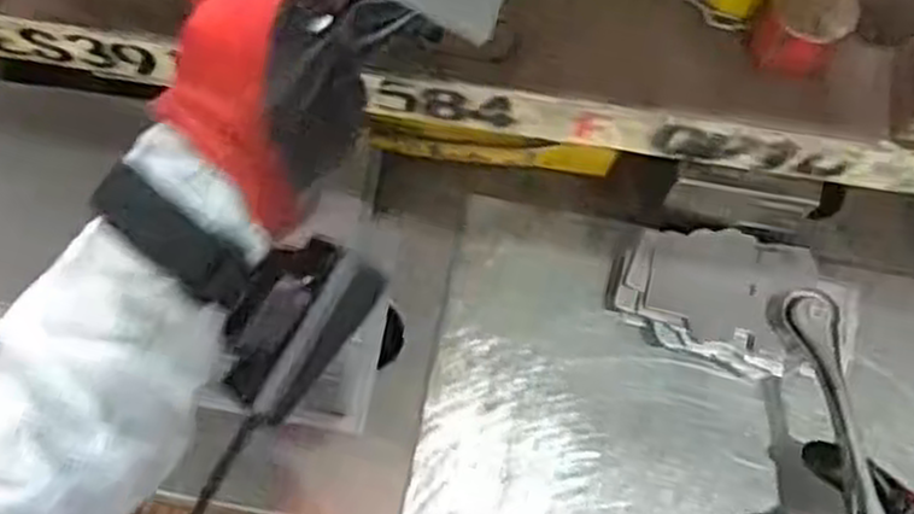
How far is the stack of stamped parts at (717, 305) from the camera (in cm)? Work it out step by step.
Opposite edges: (610, 274), (856, 335)
Actual size ≈ 14.5 cm
Size in the image = √((856 - 610)² + (335 - 274)²) = 253 px
Focal length ≈ 950 px
Distance from the camera = focal length · actual size / size in the image = 950 · 14.5 / 253 = 54.4 cm
